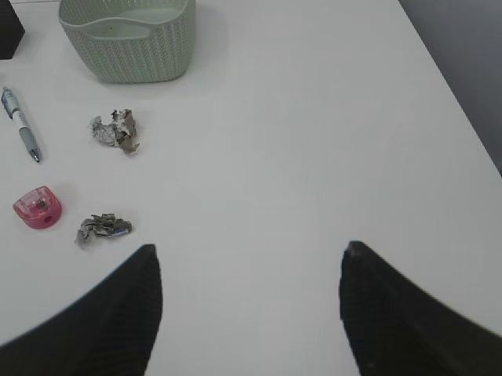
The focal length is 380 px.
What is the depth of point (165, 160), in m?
0.431
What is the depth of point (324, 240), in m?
0.371
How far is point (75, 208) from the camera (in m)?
0.393
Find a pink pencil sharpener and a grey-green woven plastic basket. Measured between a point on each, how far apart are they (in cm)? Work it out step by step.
Pink pencil sharpener: pixel (36, 207), depth: about 37.4 cm
Grey-green woven plastic basket: pixel (129, 40), depth: about 43.9 cm
Offset across the image: about 19.6 cm
Depth offset = 43.9 - 37.4 = 6.5 cm
Total distance = sqrt(offset across the image^2 + depth offset^2) = sqrt(19.6^2 + 6.5^2) = 20.6 cm
